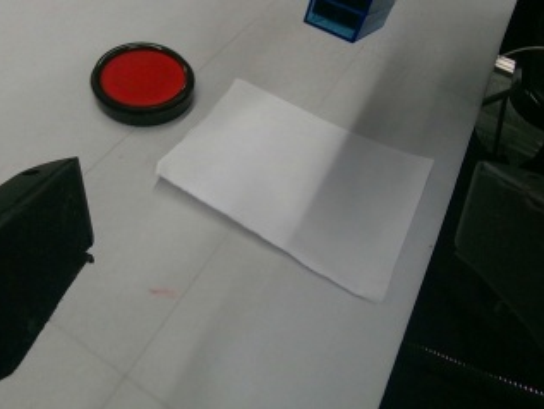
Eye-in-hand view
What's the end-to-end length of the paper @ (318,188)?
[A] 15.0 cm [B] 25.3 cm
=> A
